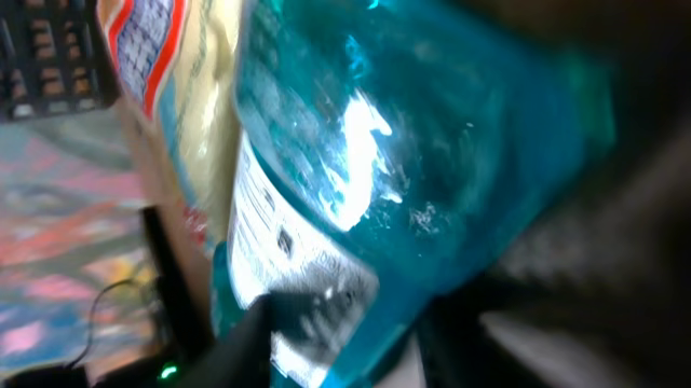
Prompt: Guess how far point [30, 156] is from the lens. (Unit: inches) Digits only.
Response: 27.0

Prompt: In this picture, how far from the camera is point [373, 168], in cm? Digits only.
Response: 7.6

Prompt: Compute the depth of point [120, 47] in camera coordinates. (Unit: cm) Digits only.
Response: 16.2

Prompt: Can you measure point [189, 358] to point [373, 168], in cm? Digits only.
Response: 33.7

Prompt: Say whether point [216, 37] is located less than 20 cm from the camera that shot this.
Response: Yes

